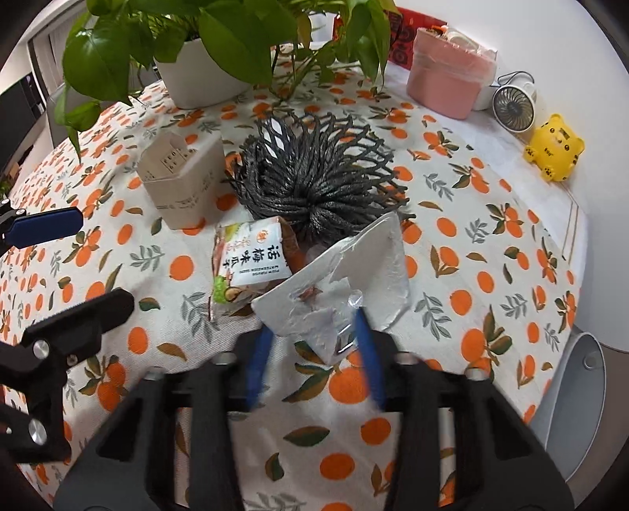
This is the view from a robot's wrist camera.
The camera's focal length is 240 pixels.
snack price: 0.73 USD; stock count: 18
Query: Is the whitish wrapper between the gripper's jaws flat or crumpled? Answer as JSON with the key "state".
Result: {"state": "crumpled"}
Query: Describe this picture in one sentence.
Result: A black and blue gripper reaches over a table with an orange-patterned cloth that holds a potted plant, a dark tangled object, wrappers and a few small items.
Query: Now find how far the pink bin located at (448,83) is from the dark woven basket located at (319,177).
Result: 31 centimeters
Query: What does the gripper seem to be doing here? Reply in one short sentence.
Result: It seems to be reaching for a crumpled wrapper on the table, perhaps to clear it away.
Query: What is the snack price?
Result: 0.73 USD
